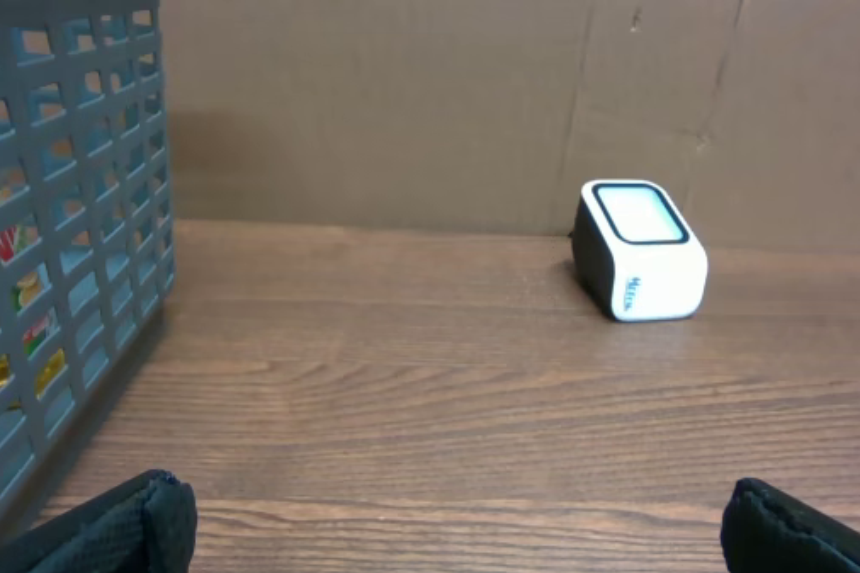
The basket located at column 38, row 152: left or right of the hand?
Left.
What is the depth gap between the gripper fingertips and the basket, along the approach direction only?
About 154 mm.
State the up/down offset of the basket from the gripper's pointing line in the tool frame.
31 mm up.
